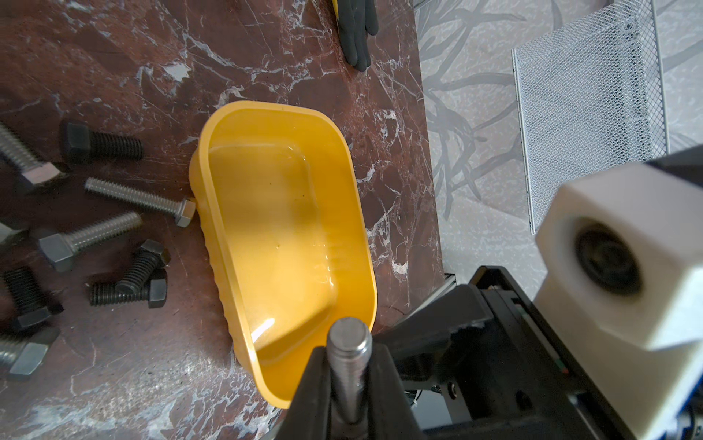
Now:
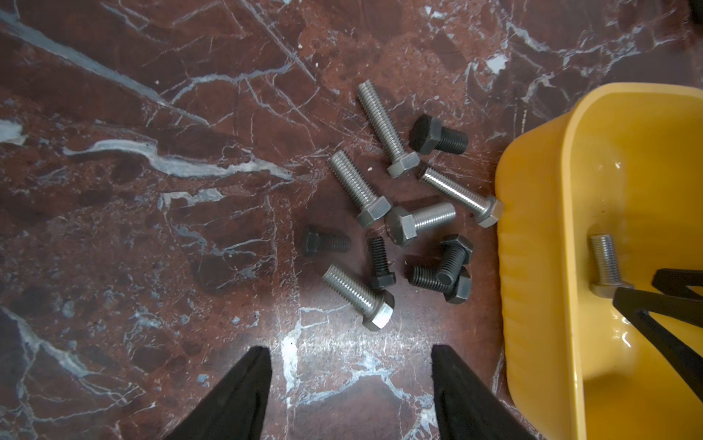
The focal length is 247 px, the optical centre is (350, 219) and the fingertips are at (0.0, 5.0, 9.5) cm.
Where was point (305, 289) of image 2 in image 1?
out of view
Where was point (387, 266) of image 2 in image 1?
[44, 297]
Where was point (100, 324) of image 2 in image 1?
out of view
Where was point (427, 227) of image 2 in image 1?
[97, 243]
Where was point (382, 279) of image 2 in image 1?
[25, 317]
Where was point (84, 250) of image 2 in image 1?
out of view
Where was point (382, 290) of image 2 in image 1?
[36, 328]
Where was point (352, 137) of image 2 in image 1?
out of view
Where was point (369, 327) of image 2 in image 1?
[14, 379]
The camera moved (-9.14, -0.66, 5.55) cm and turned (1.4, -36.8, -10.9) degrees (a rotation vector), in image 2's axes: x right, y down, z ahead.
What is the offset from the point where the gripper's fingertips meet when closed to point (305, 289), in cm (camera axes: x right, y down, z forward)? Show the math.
In image 1: out of view, so can't triangulate
Estimated depth ≈ 17.0 cm
Right of the camera ≈ -3.0 cm
Down from the camera ≈ 4.5 cm
From the fingertips = (right, down, depth) - fingertips = (-3.0, 4.5, 17.0) - (0.0, 5.0, 9.5) = (-3.0, -0.5, 7.5) cm
Between the fingers? no
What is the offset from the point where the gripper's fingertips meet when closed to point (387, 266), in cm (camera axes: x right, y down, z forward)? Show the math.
In image 1: (44, 297)
Lens distortion: small
Without the rotation = (44, 297) rotated by (-1.4, 36.8, 10.9) degrees = (281, 248)
Disparity in x = 281 - 387 = -106 px
Pixels from centre = 281 - 350 = -69 px
Depth = (focal length × move right - pixels from centre × move ahead) / disparity = (247 × (-9.14) - (-69) × 5.55) / (-106) = (-2257.58 - (-382.95)) / (-106) = -1874.63 / (-106) = 17.7 cm
Right of the camera ≈ 2.7 cm
Down from the camera ≈ 3.2 cm
From the fingertips = (right, down, depth) - fingertips = (2.7, 3.2, 17.7) - (0.0, 5.0, 9.5) = (2.7, -1.8, 8.2) cm
Between the fingers? no
